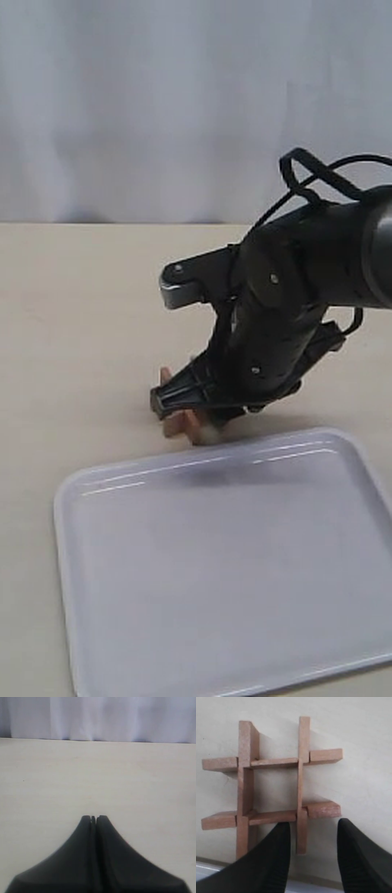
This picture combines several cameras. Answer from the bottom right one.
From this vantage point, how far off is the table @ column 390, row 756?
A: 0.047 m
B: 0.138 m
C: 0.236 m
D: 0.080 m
B
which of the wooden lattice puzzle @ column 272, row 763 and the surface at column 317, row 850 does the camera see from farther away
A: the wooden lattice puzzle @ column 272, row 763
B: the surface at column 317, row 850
B
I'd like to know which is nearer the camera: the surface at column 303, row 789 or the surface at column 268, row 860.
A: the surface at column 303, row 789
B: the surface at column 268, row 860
B
